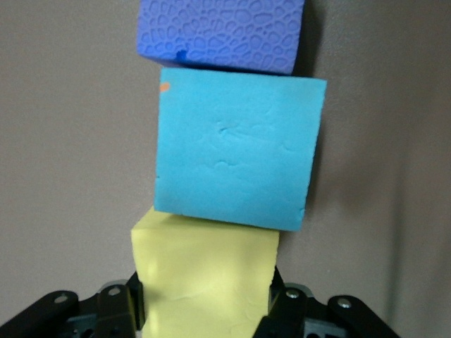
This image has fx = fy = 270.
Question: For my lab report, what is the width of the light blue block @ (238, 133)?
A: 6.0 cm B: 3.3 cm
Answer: A

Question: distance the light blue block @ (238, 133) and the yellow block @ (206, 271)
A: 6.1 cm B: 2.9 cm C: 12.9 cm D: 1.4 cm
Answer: A

